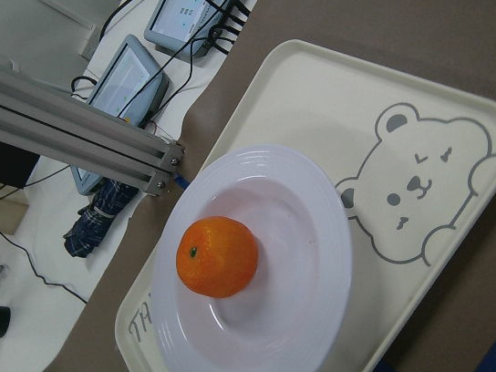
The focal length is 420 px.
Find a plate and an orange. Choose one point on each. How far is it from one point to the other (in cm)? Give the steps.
Plate: pixel (252, 346), depth ≈ 35.5 cm
Orange: pixel (217, 248), depth ≈ 34.7 cm
Offset across the image ≈ 8.8 cm
Depth offset = 35.5 - 34.7 = 0.8 cm
Total distance = sqrt(offset across the image^2 + depth offset^2) = sqrt(8.8^2 + 0.8^2) = 8.8 cm
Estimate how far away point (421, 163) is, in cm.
30.8
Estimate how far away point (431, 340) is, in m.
0.27
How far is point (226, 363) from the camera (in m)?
0.35
